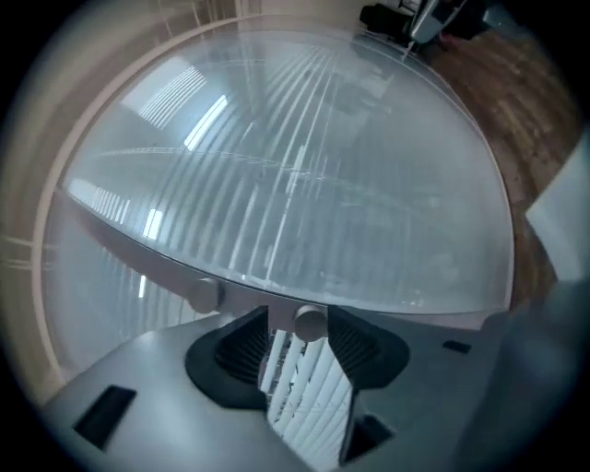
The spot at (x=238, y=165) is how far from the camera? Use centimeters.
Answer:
16.7 centimeters
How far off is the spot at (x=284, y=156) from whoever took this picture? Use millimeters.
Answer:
176 millimeters
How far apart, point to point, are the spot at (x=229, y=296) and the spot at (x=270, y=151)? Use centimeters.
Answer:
18.5 centimeters
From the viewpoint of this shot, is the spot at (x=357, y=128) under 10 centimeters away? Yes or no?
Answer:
No
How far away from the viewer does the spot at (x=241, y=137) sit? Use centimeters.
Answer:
17.4 centimeters
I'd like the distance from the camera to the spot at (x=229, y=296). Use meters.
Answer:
0.111 meters
